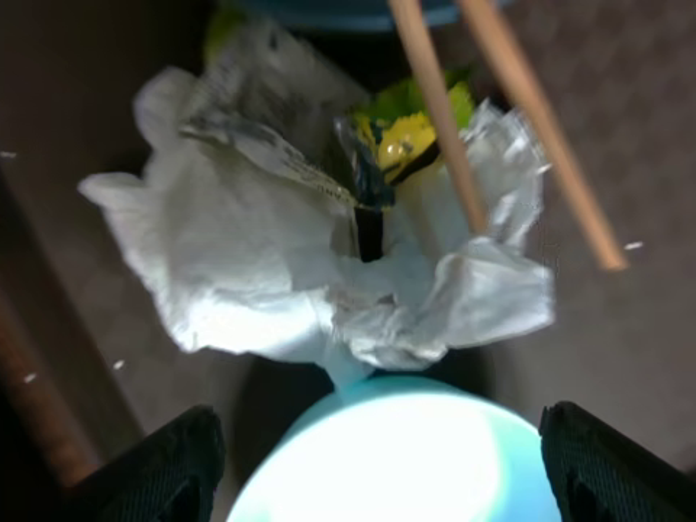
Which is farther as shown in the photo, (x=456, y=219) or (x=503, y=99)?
(x=503, y=99)

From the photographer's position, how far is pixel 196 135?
0.492 ft

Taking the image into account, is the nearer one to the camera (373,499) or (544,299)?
(544,299)

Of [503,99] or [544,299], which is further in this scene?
[503,99]

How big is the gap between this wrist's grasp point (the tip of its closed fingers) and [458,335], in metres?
0.047

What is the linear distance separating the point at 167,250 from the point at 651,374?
196 millimetres

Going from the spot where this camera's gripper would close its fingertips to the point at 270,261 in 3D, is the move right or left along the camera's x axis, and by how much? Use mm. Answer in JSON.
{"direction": "left", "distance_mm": 29}

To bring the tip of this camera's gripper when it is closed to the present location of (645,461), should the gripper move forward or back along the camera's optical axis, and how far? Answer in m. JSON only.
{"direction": "back", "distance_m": 0.030}

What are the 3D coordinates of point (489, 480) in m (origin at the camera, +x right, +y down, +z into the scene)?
(0.057, 0.088, 0.185)

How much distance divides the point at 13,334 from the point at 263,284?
0.094 metres

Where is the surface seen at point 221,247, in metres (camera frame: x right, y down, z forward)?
(-0.039, -0.004, 0.149)

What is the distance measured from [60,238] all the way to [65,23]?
0.071 metres

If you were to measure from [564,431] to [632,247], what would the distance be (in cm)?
12.7

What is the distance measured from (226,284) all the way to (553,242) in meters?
0.123

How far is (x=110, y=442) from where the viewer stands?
6.96 inches

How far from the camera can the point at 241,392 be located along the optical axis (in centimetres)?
17.9

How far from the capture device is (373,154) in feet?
0.447

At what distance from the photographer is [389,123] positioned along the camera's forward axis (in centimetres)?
13.5

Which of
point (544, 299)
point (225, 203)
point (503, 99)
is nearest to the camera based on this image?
point (544, 299)

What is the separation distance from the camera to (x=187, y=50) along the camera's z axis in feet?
0.539

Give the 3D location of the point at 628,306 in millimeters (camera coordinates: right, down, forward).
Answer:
(115, 19, 186)

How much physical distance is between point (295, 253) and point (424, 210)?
0.044 meters

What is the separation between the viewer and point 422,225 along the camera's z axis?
15.3 centimetres

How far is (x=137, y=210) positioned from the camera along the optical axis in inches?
5.92

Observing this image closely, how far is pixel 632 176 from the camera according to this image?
0.179m

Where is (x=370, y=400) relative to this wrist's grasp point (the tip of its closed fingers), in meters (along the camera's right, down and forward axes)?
(0.002, 0.010, 0.053)

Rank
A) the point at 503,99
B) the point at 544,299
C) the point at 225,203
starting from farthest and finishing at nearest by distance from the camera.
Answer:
1. the point at 503,99
2. the point at 225,203
3. the point at 544,299
